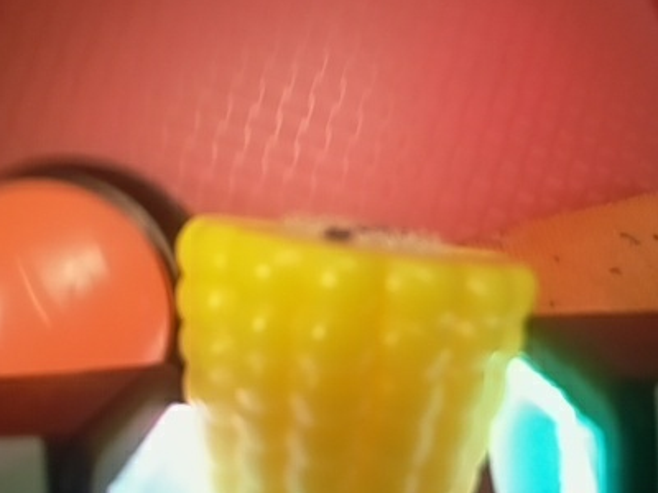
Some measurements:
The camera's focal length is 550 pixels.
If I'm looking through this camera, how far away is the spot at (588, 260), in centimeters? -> about 15.8 cm
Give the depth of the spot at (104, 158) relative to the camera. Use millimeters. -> about 171 mm
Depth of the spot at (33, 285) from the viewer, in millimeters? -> about 142 mm
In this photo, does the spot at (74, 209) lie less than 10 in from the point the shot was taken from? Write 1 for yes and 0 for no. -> 1
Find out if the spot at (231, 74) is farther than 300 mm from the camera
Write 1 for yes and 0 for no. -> 0
